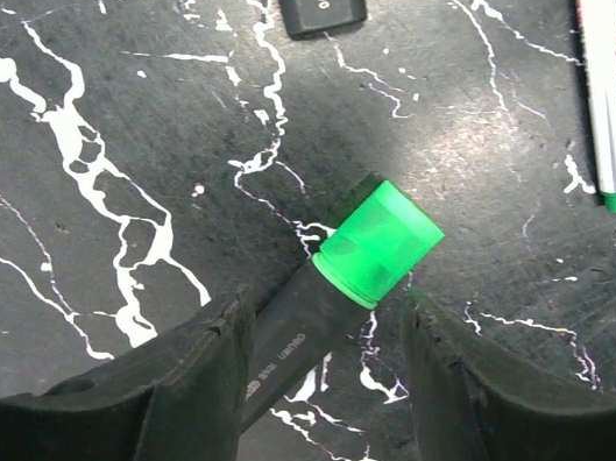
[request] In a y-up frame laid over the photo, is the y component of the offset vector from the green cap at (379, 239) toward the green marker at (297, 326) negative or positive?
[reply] negative
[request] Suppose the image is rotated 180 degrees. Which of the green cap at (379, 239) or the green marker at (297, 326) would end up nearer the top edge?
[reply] the green marker
